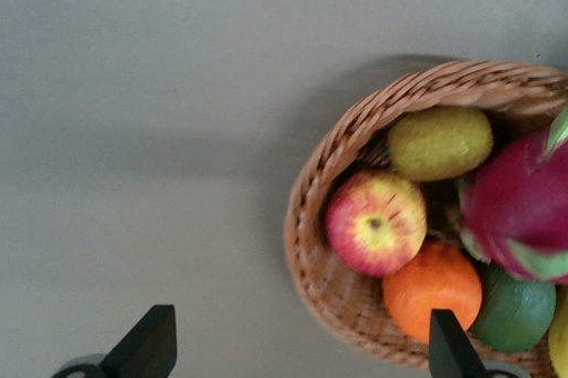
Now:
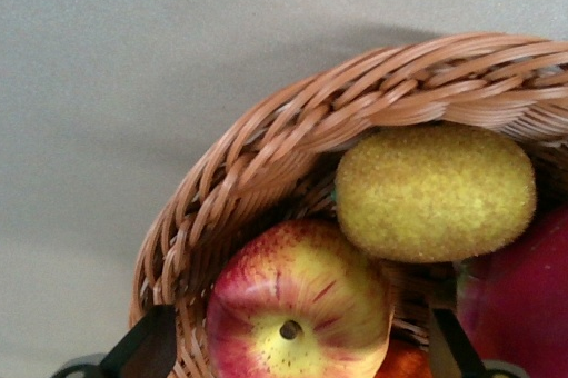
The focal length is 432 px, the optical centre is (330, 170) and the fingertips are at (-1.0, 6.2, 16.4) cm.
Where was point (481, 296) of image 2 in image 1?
[472, 192]
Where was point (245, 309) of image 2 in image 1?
[350, 215]
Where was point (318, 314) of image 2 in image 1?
[389, 211]
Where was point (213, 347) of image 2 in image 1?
[335, 238]
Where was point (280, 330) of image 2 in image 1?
[370, 224]
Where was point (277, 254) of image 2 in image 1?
[363, 184]
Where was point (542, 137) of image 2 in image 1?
[494, 106]
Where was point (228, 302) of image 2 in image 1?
[340, 213]
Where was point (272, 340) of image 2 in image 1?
[367, 230]
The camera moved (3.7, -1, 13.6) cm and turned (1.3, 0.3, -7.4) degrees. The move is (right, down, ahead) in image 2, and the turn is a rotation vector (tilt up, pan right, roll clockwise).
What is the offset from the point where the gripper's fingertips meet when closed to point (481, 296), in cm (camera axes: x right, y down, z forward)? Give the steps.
Match in image 1: (472, 192)
Lens distortion: small
Corrected for the turn = (472, 192) rotated by (-1.3, -0.3, 7.4) degrees = (465, 220)
Shift in y = 220 - 296 = -76 px
Pixels from centre = 220 - 170 = 50 px
Depth = (focal length * move down - pixels from centre * move ahead) / shift = (432 * (-1) - 50 * 13.6) / (-76) = (-432 - 680) / (-76) = -1112 / (-76) = 14.6 cm
Right of the camera = (x - centre x) * depth / focal length = (481 - 330) * 14.6 / 432 = 5.1 cm
Down from the camera = (y - centre y) * depth / focal length = (296 - 170) * 14.6 / 432 = 4.3 cm
From the fingertips = (right, down, depth) - fingertips = (5.1, 4.3, 14.6) - (-1.0, 6.2, 16.4) = (6.1, -1.9, -1.8) cm
Between the fingers? no
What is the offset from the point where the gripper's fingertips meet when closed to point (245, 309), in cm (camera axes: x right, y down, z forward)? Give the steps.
Match in image 1: (350, 215)
Lens distortion: small
Corrected for the turn = (350, 215) rotated by (-1.3, -0.3, 7.4) degrees = (341, 227)
Shift in x = 341 - 245 = 96 px
Pixels from centre = 341 - 330 = 11 px
Depth = (focal length * move right - pixels from centre * move ahead) / shift = (432 * 3.7 - 11 * 13.6) / 96 = (1598.4 - 149.6) / 96 = 1448.8 / 96 = 15.1 cm
Right of the camera = (x - centre x) * depth / focal length = (245 - 330) * 15.1 / 432 = -3.0 cm
Down from the camera = (y - centre y) * depth / focal length = (309 - 170) * 15.1 / 432 = 4.9 cm
From the fingertips = (right, down, depth) - fingertips = (-3.0, 4.9, 15.1) - (-1.0, 6.2, 16.4) = (-2.0, -1.3, -1.3) cm
Between the fingers? maybe
